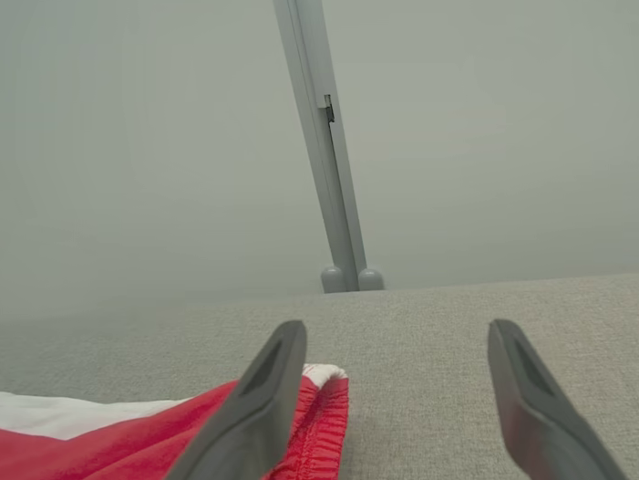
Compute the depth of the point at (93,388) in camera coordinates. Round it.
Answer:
~13 inches.
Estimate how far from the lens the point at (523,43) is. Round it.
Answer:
~21 inches.
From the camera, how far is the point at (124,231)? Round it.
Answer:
~32 inches.
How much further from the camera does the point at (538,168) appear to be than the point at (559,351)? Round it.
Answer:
~13 inches.
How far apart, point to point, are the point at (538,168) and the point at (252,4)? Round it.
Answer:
~17 inches.
